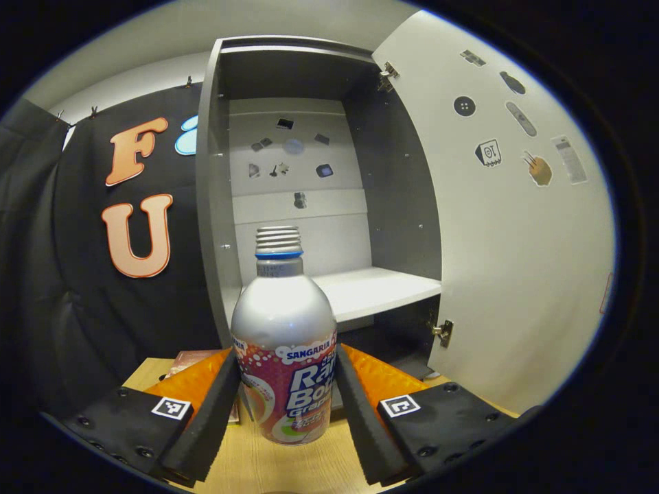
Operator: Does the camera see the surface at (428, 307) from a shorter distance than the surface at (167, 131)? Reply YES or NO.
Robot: YES
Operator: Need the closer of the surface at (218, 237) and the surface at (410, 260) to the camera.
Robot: surface at (218, 237)
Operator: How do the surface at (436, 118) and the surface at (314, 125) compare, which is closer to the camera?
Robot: surface at (436, 118)
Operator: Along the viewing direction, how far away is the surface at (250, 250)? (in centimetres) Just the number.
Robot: 51.4
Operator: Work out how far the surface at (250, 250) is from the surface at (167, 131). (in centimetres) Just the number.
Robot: 67.7
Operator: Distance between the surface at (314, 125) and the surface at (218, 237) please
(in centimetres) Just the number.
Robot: 52.4
